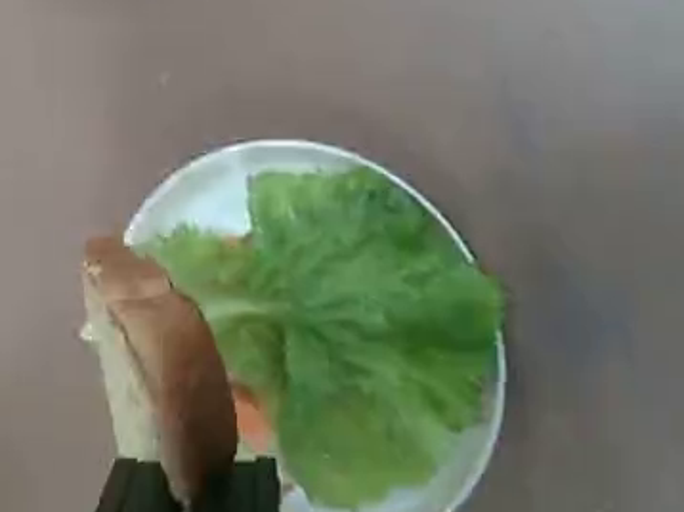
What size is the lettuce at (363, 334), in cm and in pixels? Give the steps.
Real size ≈ 13.0 cm
Edge pixels: (257, 176), (444, 456)
Size in pixels = √((444 - 257)² + (456 - 176)²) = 337 px
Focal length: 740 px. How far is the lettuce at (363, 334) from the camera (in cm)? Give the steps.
Distance from the camera = focal length · real size / size in pixels = 740 · 13.0 / 337 = 28.5 cm
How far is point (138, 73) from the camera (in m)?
0.35
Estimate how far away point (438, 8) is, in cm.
28.6
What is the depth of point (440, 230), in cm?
27.8
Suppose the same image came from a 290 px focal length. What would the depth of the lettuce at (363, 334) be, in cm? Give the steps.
Distance from the camera = focal length · real size / size in pixels = 290 · 13.0 / 337 = 11.2 cm
